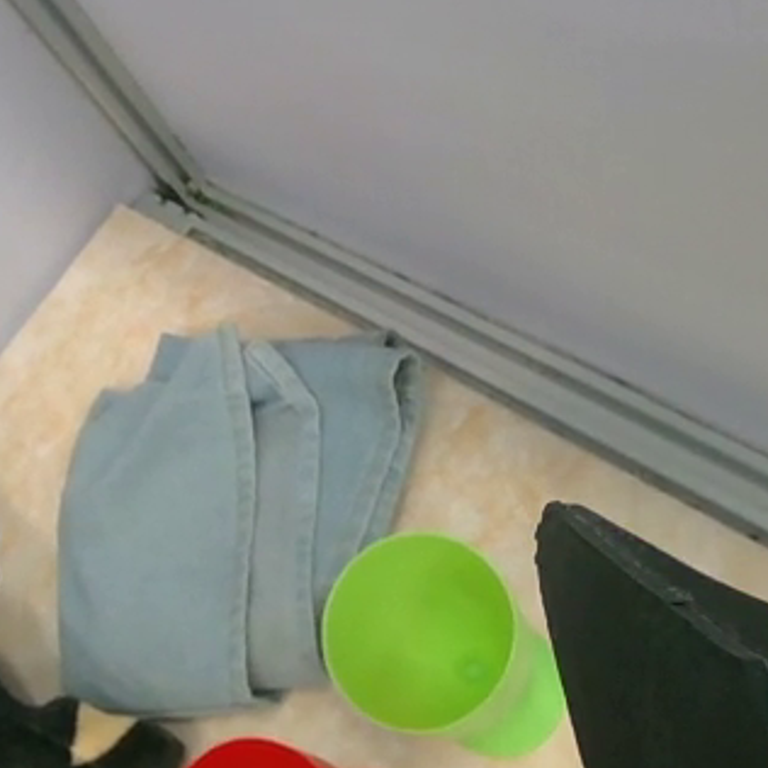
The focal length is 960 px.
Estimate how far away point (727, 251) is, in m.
0.420
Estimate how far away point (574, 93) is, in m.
0.396
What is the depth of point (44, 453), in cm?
73.4
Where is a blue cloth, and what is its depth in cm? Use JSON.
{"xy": [232, 477], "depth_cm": 60.9}
